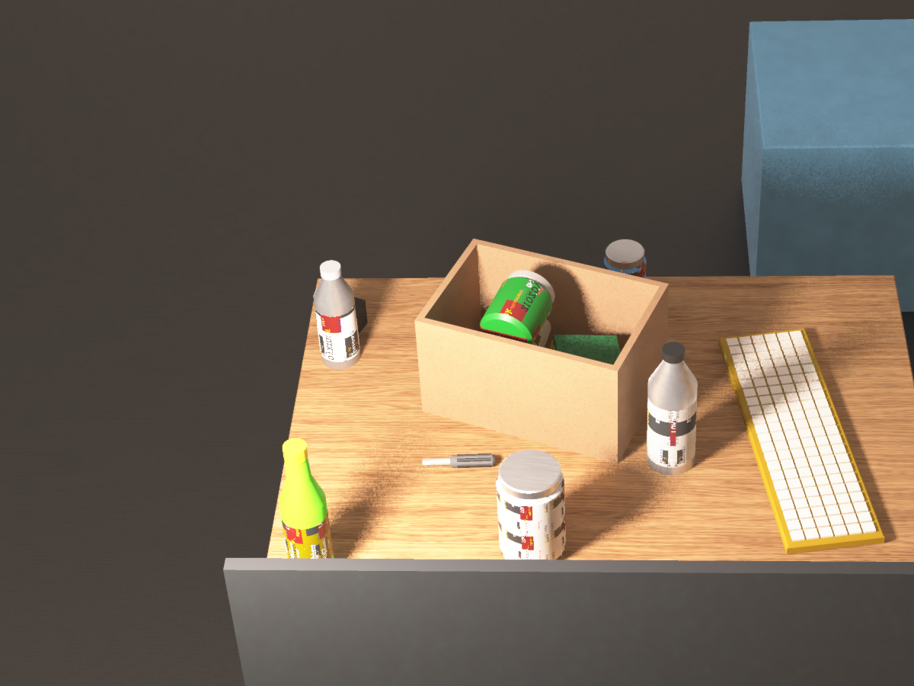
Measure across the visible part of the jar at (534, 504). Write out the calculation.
True size: about 8.6 cm
Opposite edges: (497, 505), (564, 504)
Size in pixels = sqrt((564 - 497)^2 + (505 - 504)^2) = 67 px
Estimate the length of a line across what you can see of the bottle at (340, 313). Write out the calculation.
True size: about 5.6 cm
Opposite edges: (316, 317), (355, 312)
Size in pixels = sqrt((355 - 316)^2 + (317 - 312)^2) = 39 px
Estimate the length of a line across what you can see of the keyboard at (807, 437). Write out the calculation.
True size: about 13.3 cm
Opposite edges: (755, 455), (842, 426)
Size in pixels = sqrt((842 - 755)^2 + (455 - 426)^2) = 92 px
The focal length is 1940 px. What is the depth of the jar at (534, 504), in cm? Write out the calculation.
Depth = focal length * true size / size in pixels = 1940 * 8.6 / 67 = 249.0 cm
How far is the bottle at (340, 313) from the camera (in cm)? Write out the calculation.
Depth = focal length * true size / size in pixels = 1940 * 5.6 / 39 = 278.6 cm
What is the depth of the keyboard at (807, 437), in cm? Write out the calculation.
Depth = focal length * true size / size in pixels = 1940 * 13.3 / 92 = 280.5 cm
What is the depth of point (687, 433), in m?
2.631
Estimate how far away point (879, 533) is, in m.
2.550
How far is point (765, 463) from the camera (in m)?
2.663
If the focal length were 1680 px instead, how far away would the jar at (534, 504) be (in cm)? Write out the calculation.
Depth = focal length * true size / size in pixels = 1680 * 8.6 / 67 = 215.6 cm
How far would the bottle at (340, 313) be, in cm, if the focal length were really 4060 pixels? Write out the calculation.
Depth = focal length * true size / size in pixels = 4060 * 5.6 / 39 = 583.0 cm
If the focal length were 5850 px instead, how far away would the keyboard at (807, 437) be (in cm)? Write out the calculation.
Depth = focal length * true size / size in pixels = 5850 * 13.3 / 92 = 845.7 cm
